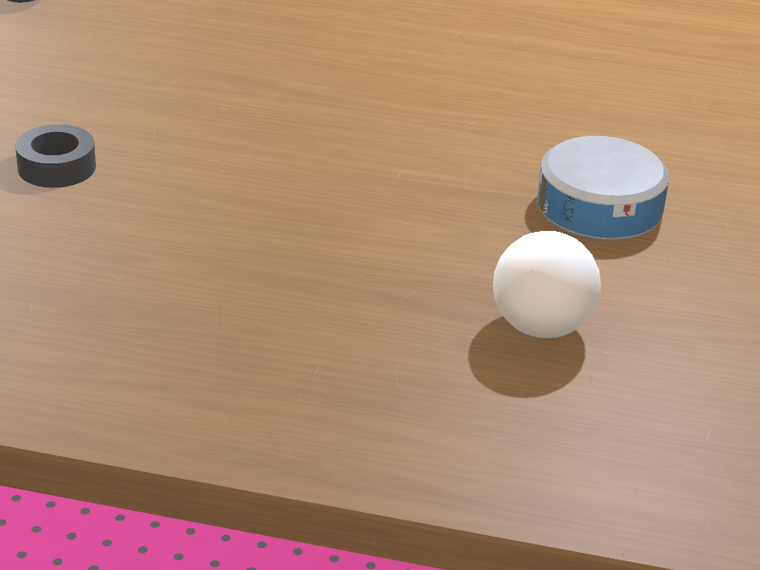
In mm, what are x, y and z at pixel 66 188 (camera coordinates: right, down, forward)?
(-211, -65, 1091)

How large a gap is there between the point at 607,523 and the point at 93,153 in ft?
1.502

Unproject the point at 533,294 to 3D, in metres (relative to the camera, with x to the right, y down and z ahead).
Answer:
(0.088, 0.006, 0.936)

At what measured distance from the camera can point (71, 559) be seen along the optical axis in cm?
204.6

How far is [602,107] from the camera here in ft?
3.985

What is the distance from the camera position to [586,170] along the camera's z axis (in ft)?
3.511

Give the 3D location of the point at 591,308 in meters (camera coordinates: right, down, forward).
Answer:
(0.124, 0.014, 0.951)

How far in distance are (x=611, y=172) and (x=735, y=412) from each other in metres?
0.212

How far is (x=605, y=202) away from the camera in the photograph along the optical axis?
1.045m

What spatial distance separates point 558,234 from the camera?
955 millimetres

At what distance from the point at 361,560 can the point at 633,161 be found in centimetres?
109.1

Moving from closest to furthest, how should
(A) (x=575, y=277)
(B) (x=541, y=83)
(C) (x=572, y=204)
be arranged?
(A) (x=575, y=277)
(C) (x=572, y=204)
(B) (x=541, y=83)

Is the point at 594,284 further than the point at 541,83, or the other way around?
the point at 541,83

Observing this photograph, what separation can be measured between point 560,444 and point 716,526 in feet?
0.323

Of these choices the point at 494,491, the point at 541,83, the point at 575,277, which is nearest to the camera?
the point at 494,491

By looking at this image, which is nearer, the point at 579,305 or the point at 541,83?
the point at 579,305

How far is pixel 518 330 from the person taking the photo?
96.6cm

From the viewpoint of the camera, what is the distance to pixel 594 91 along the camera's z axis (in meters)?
1.235

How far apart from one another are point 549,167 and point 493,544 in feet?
1.054

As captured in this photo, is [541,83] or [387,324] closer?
[387,324]

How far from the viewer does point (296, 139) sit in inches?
45.57

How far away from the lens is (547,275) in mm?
934

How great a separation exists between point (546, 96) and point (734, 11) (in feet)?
0.772
